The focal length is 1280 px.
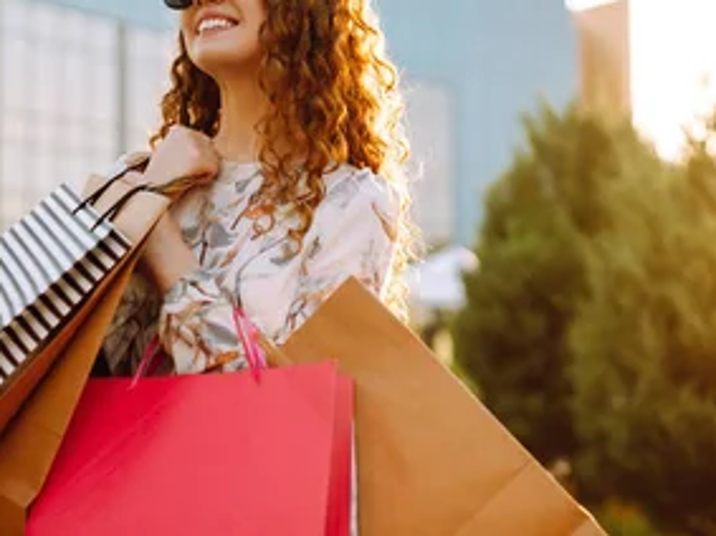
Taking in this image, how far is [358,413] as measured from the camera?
1.59 meters

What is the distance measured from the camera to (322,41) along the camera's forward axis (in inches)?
81.6

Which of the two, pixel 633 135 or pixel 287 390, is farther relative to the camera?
pixel 633 135

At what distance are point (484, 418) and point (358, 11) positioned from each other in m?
0.87

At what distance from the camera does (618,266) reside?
8800 millimetres

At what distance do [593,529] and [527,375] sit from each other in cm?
1037

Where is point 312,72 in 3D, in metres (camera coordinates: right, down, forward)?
(-0.07, -0.31, 2.05)

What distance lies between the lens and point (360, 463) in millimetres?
1576

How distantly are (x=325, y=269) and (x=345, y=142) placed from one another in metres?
0.30

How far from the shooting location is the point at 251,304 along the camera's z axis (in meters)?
1.84

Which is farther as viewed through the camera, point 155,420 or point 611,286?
point 611,286

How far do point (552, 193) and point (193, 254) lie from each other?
1076cm

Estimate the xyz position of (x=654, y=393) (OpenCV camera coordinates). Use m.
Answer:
(1.92, 0.81, 8.26)

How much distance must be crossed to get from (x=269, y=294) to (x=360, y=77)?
1.56 feet

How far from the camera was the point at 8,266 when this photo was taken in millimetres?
1604

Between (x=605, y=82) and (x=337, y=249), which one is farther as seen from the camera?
(x=605, y=82)

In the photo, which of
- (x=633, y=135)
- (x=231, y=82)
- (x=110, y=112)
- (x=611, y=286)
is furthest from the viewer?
(x=110, y=112)

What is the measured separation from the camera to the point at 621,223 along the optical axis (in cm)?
924

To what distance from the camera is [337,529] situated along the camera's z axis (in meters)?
1.51

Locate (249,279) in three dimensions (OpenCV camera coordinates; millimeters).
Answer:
(-158, 17, 1867)

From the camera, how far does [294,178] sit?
1978mm

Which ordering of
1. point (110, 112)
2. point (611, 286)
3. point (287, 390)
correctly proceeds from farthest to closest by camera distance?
point (110, 112) → point (611, 286) → point (287, 390)

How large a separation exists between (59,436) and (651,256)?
7.49 m
